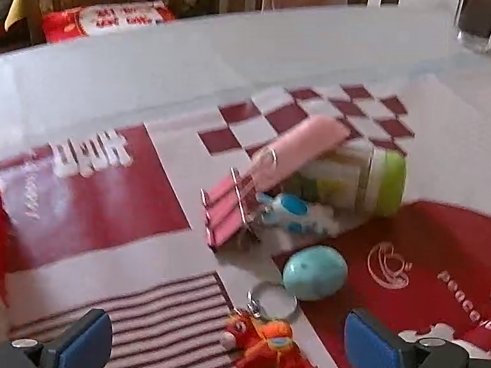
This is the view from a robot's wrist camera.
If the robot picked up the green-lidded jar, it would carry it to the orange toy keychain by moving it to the left in the frame.
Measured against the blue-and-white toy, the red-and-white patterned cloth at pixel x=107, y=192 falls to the left in the image.
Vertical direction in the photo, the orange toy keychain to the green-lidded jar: up.
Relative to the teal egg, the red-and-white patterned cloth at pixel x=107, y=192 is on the left in the image.
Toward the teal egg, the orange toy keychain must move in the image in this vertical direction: up.
